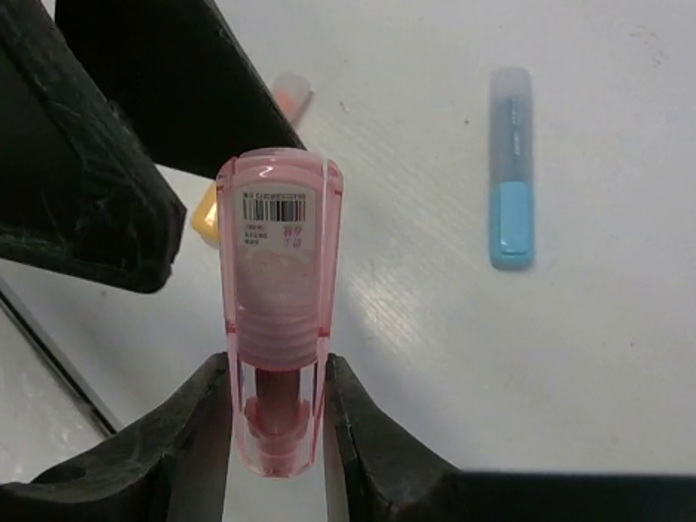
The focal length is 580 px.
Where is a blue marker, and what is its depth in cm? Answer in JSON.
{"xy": [513, 107], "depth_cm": 34.5}
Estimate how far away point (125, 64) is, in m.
0.149
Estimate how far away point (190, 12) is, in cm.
14.0
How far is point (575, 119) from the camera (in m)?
0.338
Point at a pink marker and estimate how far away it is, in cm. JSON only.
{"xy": [279, 195], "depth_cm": 11.8}
